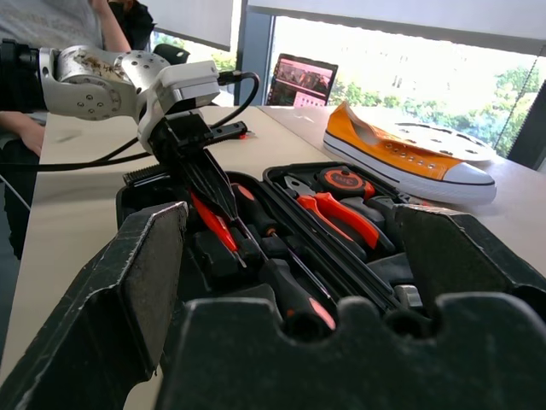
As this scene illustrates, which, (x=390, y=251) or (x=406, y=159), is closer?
(x=390, y=251)

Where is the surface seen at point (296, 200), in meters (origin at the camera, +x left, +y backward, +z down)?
(-0.028, -0.335, -0.002)

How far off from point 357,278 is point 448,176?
0.267 m

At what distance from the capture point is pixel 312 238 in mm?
268

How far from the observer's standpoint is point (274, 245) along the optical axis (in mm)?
260

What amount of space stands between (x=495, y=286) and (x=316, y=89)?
105.9 cm

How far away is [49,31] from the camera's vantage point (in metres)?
0.963

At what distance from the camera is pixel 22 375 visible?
51 mm

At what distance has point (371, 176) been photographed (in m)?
0.409

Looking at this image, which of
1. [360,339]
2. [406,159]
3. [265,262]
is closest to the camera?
[360,339]

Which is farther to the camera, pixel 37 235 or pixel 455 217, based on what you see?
pixel 37 235

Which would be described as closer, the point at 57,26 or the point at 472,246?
the point at 472,246

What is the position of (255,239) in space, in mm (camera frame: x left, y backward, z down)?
(10, -270, 29)

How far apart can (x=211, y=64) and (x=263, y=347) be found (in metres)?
0.253

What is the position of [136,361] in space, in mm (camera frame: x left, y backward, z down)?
(26, -65, 31)

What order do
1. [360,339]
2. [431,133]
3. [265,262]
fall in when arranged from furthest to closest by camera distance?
1. [431,133]
2. [265,262]
3. [360,339]

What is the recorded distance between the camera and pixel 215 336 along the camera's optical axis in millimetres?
48

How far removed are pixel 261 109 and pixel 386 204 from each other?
47.5cm

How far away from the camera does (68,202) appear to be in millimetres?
315

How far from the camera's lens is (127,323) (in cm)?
6.1

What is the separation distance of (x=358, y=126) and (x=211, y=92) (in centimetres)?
32.2

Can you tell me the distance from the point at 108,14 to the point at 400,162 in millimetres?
1039

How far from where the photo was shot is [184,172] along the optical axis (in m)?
0.286
